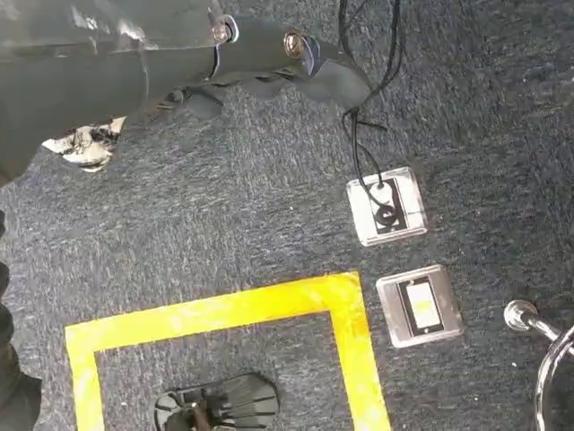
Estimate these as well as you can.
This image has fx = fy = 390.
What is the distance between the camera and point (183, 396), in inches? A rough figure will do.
Its depth is about 27 inches.

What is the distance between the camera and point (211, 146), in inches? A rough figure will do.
Its depth is about 29 inches.

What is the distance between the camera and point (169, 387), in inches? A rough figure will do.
Its depth is about 28 inches.

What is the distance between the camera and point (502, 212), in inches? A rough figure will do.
Its depth is about 24 inches.

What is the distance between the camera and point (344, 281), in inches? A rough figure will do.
Its depth is about 26 inches.

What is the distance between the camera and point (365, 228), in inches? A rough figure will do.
Its depth is about 26 inches.

